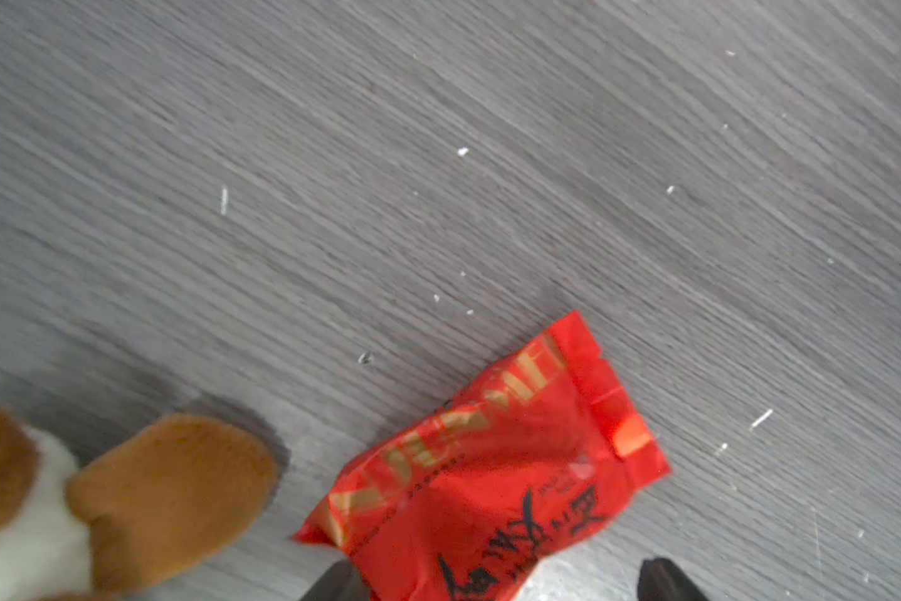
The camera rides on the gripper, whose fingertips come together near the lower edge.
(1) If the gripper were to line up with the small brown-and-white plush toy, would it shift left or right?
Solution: Left
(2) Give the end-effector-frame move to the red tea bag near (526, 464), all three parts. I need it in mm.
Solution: Right 9 millimeters / up 14 millimeters / forward 22 millimeters
